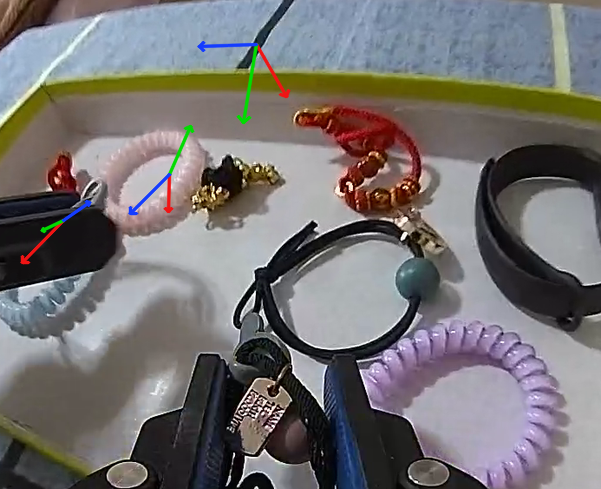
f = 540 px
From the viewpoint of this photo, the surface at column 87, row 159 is 24.4 centimeters away.
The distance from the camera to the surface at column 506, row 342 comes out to 13.8 centimeters.
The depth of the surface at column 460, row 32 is 24.1 centimeters.
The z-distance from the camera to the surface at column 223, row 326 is 16.9 centimeters.
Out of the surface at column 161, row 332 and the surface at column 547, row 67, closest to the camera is the surface at column 161, row 332.
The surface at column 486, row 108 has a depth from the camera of 17.4 centimeters.
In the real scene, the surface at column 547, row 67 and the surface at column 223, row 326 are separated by 17.8 centimeters, point to point.
